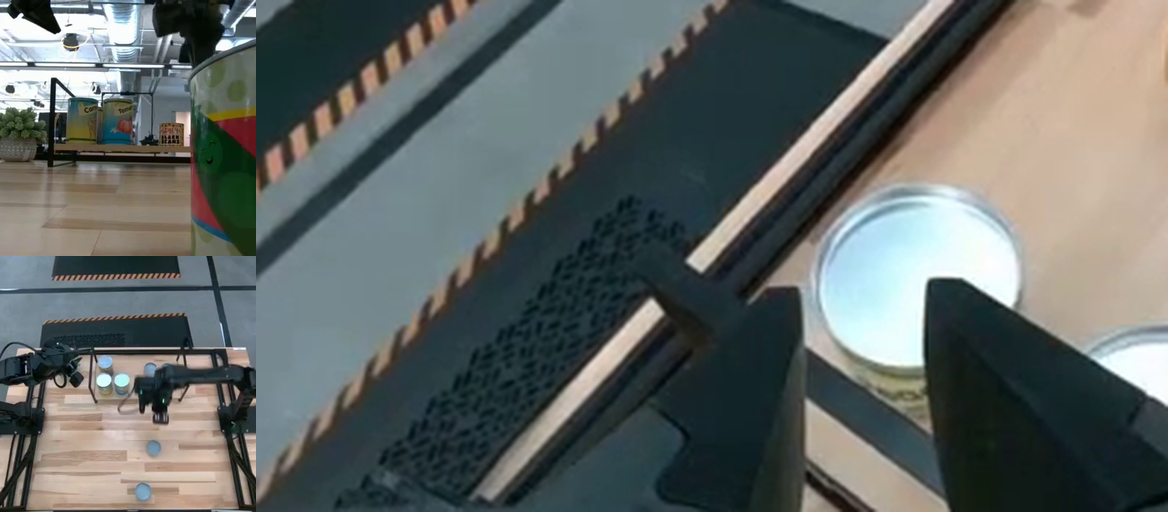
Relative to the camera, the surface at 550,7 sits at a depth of 202 centimetres.
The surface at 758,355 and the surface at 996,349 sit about 2 centimetres from each other.
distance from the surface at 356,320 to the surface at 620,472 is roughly 177 centimetres
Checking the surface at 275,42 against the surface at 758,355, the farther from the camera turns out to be the surface at 275,42.
